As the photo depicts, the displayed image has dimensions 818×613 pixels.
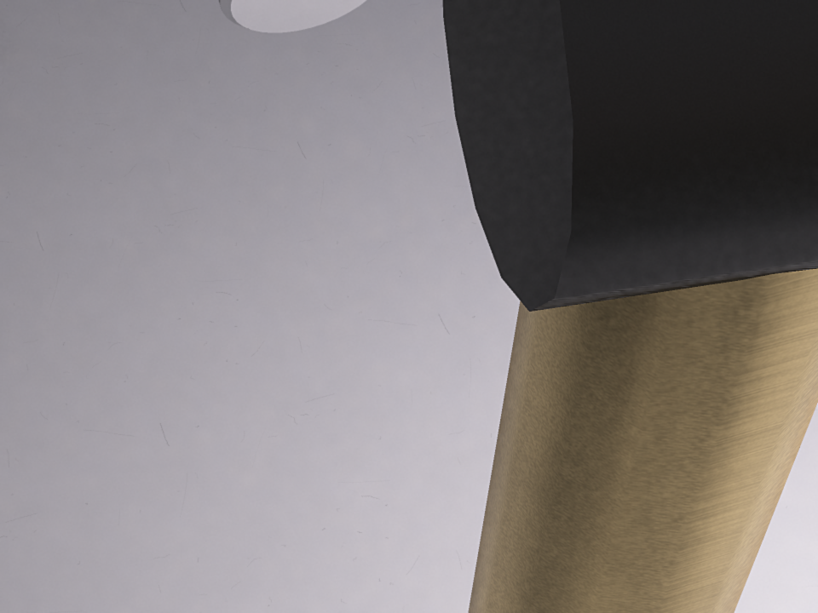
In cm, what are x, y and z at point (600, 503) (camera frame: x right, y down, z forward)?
(4.3, 4.4, 43.8)

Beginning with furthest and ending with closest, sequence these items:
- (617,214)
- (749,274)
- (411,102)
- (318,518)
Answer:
(411,102)
(318,518)
(749,274)
(617,214)

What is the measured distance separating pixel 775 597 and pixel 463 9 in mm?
646

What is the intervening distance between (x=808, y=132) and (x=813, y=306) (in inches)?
2.56

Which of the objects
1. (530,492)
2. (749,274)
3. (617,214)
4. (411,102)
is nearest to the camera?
(617,214)

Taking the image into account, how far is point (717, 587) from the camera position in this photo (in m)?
0.472

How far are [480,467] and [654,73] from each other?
721mm

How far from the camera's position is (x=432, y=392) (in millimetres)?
1061

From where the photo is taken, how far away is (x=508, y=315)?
110.4 centimetres

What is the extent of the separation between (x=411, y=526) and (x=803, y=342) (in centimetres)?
61.9

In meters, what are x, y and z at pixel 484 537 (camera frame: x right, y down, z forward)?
(0.020, 0.060, 0.512)

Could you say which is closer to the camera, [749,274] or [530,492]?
[749,274]

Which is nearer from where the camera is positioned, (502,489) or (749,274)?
(749,274)

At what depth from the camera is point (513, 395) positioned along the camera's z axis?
452mm

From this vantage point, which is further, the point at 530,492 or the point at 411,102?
the point at 411,102

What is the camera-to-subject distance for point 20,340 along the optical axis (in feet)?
3.551

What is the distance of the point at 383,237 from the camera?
1.148 meters

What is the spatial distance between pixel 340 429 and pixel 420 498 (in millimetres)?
63

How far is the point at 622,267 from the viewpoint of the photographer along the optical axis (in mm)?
336

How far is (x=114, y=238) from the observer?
1143mm

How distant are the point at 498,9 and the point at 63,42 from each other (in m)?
0.963

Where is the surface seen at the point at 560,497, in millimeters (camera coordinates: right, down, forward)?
(34, 43, 446)

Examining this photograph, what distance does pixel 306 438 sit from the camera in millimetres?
1036
